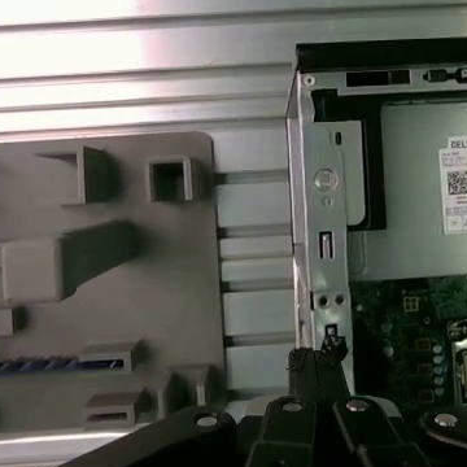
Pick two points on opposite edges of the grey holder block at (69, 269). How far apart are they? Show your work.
Actual span ≈ 2.9 cm
Opposite edges: (63, 235), (74, 293)
Span in pixels = √((74 − 63)² + (293 − 235)²) = 59 px
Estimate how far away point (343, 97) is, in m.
0.214
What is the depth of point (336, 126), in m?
0.211
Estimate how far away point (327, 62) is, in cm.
21.2
